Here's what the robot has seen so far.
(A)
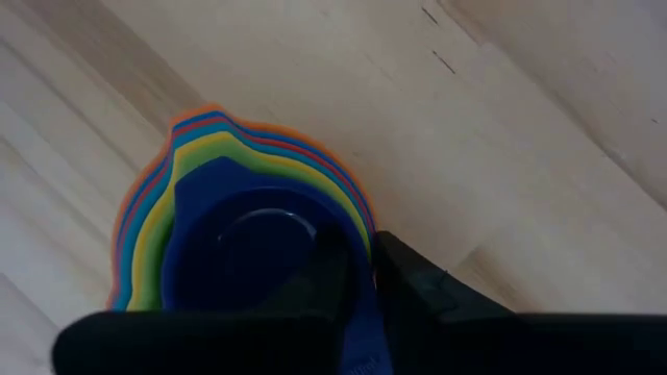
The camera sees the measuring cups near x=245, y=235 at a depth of 3.7 inches.
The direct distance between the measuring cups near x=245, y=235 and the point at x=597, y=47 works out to 6.5 inches.
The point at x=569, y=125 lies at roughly 5.8 inches from the camera.
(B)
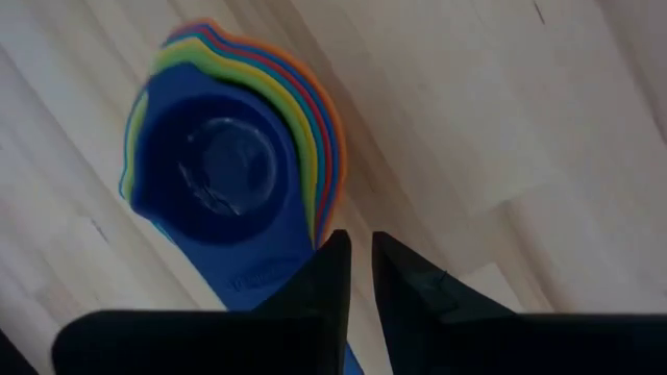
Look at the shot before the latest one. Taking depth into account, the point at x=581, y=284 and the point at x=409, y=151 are 3.9 inches apart.
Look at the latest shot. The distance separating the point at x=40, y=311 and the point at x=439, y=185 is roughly 10.1 inches.
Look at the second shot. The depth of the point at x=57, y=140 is 7.4 inches.
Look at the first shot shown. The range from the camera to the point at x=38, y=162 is 6.6 inches.
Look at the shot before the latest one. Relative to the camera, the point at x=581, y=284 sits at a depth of 6.0 inches.
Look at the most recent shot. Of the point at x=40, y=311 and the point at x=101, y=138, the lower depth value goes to the point at x=101, y=138.
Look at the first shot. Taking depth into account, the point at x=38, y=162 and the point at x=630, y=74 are 11.0 inches apart.
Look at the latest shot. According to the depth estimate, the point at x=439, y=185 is 6.7 inches from the camera.
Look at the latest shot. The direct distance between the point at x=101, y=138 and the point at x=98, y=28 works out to 2.2 inches.
